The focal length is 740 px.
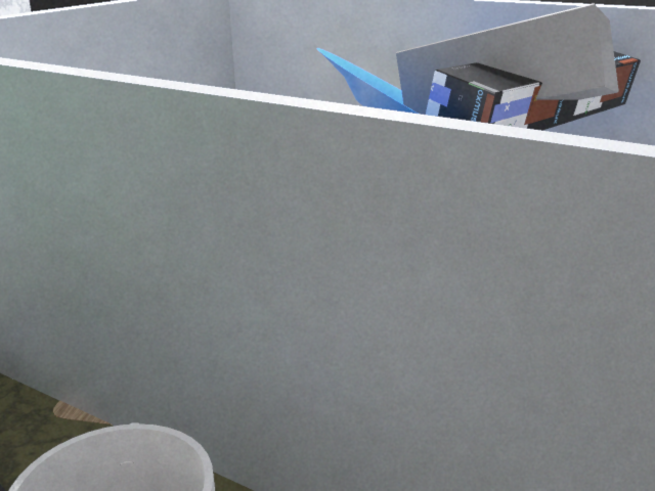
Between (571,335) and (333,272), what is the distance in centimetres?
10.4

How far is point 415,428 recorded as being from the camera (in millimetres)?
326

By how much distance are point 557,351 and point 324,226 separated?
10.7 cm

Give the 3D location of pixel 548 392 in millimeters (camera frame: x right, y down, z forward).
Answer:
(85, 57, 281)

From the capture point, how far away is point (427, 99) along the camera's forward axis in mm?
489

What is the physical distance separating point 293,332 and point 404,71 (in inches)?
8.95

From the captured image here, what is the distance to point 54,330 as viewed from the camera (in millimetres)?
462

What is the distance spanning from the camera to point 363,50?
0.712 metres

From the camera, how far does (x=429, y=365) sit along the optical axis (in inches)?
12.13

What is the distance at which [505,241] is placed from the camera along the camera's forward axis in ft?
0.878

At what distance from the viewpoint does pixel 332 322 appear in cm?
33.0

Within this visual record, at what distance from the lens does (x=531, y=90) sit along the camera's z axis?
0.447 meters

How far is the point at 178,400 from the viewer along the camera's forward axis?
41.7cm

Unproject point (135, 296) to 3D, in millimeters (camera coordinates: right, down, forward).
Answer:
(-104, 28, 403)

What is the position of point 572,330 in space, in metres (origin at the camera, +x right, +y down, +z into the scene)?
(0.089, 0.031, 0.266)
